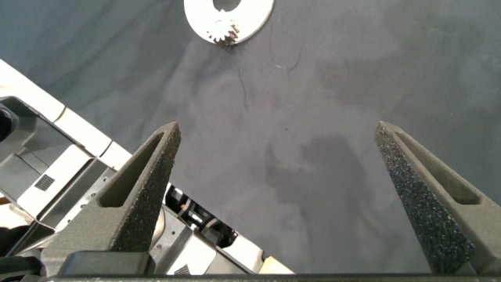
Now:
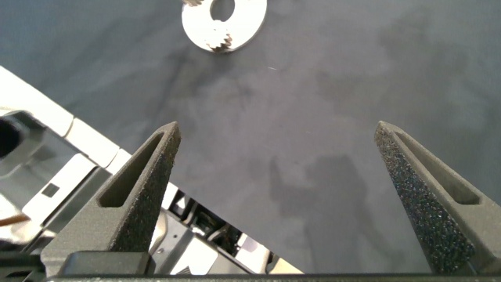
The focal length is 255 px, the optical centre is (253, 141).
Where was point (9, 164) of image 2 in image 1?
[2, 153]
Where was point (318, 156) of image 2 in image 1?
[323, 162]
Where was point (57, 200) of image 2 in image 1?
[52, 193]
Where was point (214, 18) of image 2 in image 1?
[218, 7]
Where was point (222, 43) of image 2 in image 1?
[226, 35]
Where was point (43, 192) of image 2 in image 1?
[37, 184]
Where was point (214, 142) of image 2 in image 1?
[215, 141]
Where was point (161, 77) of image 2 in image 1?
[159, 69]
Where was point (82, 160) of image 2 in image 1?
[77, 151]
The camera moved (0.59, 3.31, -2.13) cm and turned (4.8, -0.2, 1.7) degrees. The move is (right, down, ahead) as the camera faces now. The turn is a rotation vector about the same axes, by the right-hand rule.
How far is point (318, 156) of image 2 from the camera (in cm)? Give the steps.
In image 1: (323, 162)
Lens distortion: small
With the camera's turn undone = (323, 162) rotated by (-4.8, 0.2, -1.7) degrees = (326, 182)
Parallax in y = 182 − 156 = 26 px
Pixels from centre = 182 − 141 = 41 px
Depth = (focal length × move down − pixels from centre × move ahead) ÷ parallax = (255 × 3.31 − 41 × (-2.13)) ÷ 26 = (844.05 − (-87.33)) ÷ 26 = 931.38 ÷ 26 = 35.8 cm
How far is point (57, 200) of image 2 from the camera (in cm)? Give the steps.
In image 1: (52, 193)
Lens distortion: small
With the camera's turn undone = (52, 193) rotated by (-4.8, 0.2, -1.7) degrees = (51, 222)
Parallax in y = 222 − 200 = 22 px
Pixels from centre = 222 − 141 = 81 px
Depth = (focal length × move down − pixels from centre × move ahead) ÷ parallax = (255 × 3.31 − 81 × (-2.13)) ÷ 22 = (844.05 − (-172.53)) ÷ 22 = 1016.58 ÷ 22 = 46.2 cm
